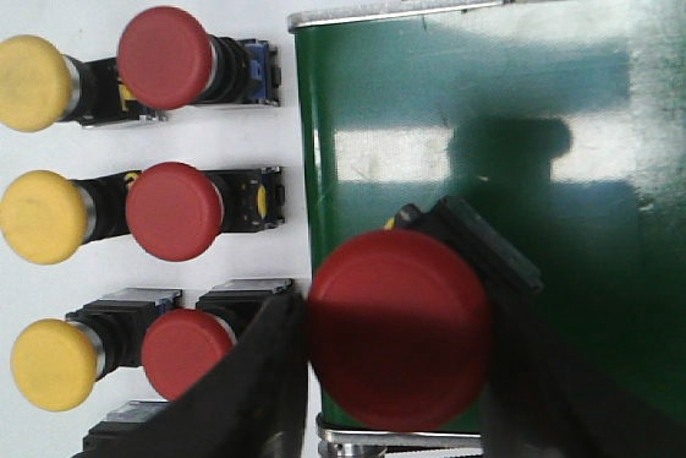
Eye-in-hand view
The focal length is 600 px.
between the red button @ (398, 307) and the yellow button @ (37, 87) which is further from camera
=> I think the yellow button.
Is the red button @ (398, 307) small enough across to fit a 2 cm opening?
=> No.
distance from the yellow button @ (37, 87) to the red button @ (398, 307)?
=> They're about 19.4 cm apart.
